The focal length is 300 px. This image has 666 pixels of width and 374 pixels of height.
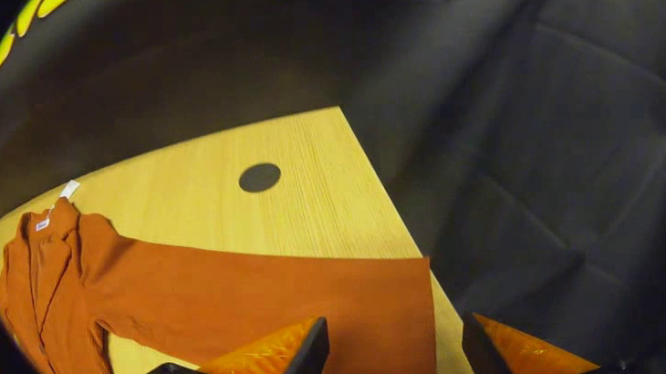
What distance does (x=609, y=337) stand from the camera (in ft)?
0.968

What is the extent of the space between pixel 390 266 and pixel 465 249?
0.505m

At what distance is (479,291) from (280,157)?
0.617m

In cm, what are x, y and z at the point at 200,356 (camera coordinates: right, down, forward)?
(-12.4, 15.7, 19.2)

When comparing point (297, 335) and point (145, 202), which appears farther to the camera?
point (145, 202)

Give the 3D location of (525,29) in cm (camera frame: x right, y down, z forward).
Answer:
(29.9, -30.6, 34.3)

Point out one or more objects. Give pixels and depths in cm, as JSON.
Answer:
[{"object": "sleeve", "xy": [287, 303], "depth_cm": 22.9}]

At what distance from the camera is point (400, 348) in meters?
0.187

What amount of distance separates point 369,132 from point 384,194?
0.224 metres

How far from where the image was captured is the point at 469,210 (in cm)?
61.2

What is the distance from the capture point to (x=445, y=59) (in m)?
0.404

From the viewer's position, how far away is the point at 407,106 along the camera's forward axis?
1.541 feet

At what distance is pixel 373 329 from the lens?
0.203 m

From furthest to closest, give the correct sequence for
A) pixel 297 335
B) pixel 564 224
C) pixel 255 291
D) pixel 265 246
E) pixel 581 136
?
pixel 564 224 > pixel 581 136 > pixel 265 246 > pixel 255 291 > pixel 297 335

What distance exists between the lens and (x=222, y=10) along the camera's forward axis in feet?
0.945

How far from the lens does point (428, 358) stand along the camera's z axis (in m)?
0.176

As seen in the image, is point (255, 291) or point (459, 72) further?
point (459, 72)

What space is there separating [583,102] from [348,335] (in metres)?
0.472
